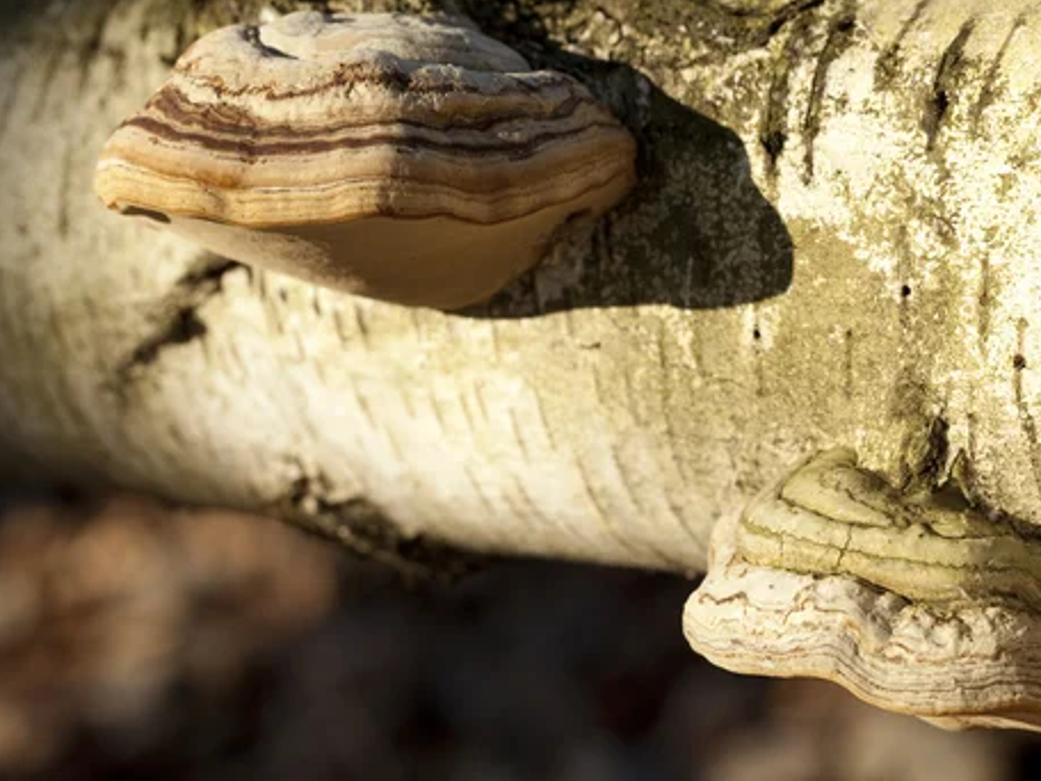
the concentric banded fungus cap at x=370, y=156 span: 125 mm
